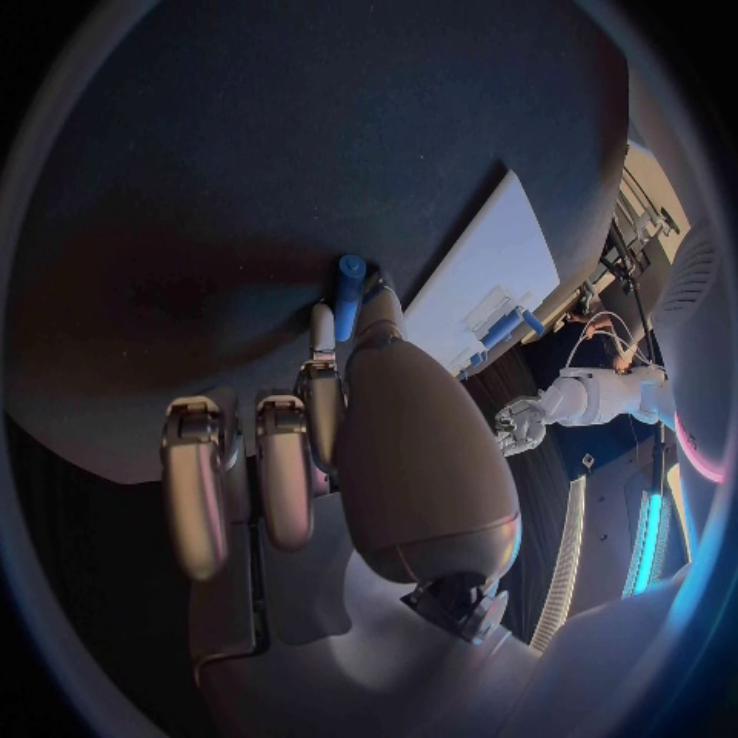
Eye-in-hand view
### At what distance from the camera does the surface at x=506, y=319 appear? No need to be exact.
About 215 mm

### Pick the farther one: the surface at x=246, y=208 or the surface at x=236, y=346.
The surface at x=236, y=346

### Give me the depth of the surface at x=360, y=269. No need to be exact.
About 103 mm

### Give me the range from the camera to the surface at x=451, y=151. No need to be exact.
About 72 mm

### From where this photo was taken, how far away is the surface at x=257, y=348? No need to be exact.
About 127 mm

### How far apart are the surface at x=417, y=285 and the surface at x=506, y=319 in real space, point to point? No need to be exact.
About 151 mm

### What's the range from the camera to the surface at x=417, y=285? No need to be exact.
About 148 mm

